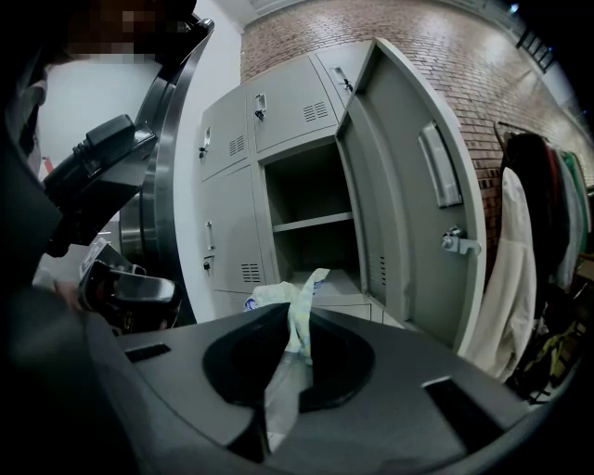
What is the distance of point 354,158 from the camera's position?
0.29m

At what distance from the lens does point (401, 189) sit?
0.18 meters

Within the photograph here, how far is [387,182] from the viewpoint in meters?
0.19

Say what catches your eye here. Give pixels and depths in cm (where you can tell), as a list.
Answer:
- crumpled pale plastic bag [296, 321]
- grey locker [310, 223]: 42.0 cm

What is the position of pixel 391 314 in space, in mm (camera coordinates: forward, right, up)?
(207, 175, -147)

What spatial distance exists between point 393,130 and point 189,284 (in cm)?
74.0

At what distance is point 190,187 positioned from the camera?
527 mm

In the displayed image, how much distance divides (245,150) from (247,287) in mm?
473

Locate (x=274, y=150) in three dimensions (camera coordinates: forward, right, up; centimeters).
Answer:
(39.2, -6.6, 26.0)

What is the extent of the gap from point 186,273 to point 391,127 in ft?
2.39

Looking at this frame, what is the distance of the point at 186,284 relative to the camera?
17.71 inches

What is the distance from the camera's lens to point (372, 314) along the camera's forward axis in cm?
31.7

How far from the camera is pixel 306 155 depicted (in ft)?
1.36

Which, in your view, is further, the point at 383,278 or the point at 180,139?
the point at 180,139

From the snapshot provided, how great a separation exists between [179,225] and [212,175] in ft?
0.79

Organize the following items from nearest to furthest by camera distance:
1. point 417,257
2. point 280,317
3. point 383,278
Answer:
point 280,317, point 417,257, point 383,278

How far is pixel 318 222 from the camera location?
0.41 m

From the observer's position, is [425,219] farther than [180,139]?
No
